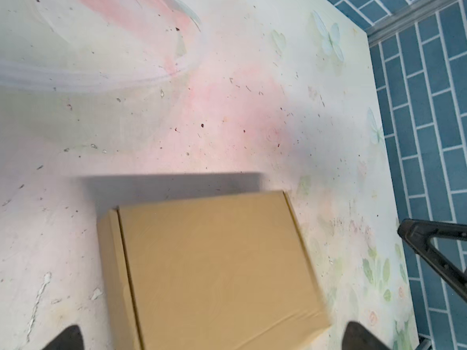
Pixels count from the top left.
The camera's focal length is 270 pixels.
**Does the box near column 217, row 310 lie closer than 0.3 m to the tips of the claw? Reply YES or NO.**
YES

